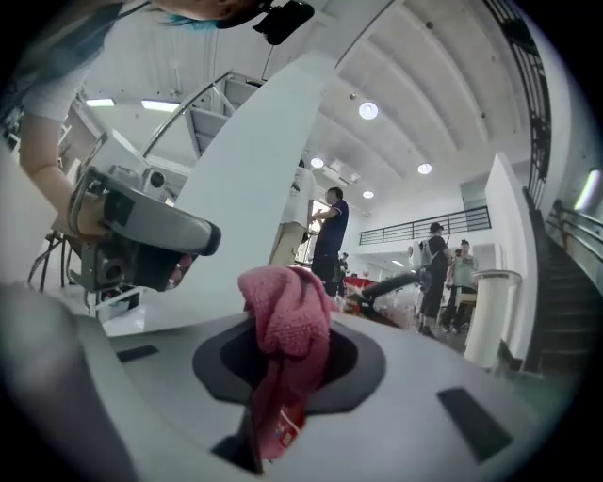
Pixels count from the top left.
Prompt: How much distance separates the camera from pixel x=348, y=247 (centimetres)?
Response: Depth: 676.6 cm.

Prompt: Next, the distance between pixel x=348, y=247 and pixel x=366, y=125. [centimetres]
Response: It's about 517.9 cm.

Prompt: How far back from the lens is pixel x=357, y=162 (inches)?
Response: About 211.2 in from the camera.

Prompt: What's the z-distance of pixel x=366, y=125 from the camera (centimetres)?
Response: 381.6 cm.

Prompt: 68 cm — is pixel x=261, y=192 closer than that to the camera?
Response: yes

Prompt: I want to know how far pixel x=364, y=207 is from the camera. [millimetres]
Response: Maybe 7296 mm.

